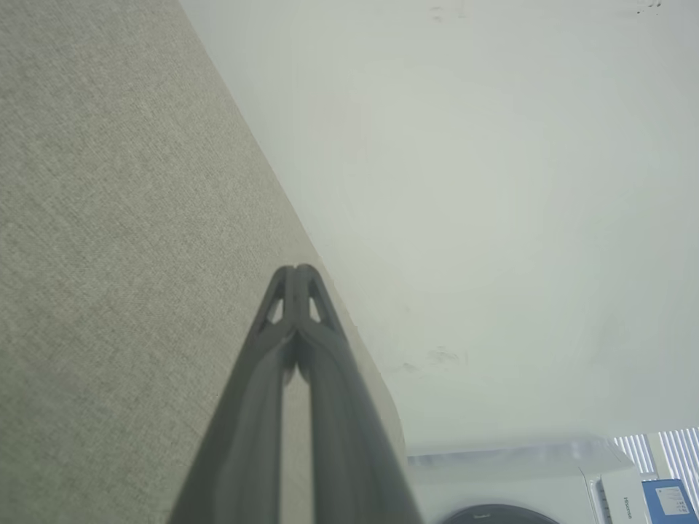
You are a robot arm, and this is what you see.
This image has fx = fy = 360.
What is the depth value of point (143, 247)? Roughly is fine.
~0.19 m
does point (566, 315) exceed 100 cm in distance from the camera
No
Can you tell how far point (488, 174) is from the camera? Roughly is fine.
~0.63 m
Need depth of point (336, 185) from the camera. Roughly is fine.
~0.64 m
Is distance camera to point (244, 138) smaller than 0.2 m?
No
